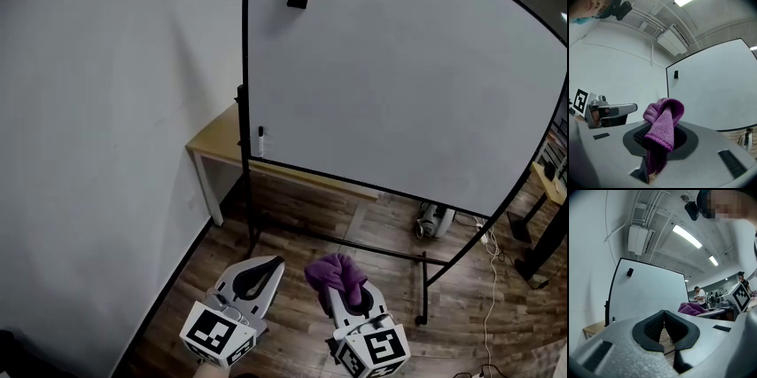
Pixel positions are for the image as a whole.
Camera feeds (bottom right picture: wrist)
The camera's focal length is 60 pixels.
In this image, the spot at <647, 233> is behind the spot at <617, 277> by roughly 61.5 cm.
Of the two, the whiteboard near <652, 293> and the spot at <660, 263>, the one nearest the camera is the whiteboard near <652, 293>.
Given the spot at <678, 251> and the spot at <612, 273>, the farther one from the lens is the spot at <678, 251>.
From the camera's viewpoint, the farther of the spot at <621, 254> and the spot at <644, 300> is the spot at <621, 254>.
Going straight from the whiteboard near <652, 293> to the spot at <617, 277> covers 46.5 cm.
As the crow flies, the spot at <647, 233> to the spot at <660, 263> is 216.3 cm.
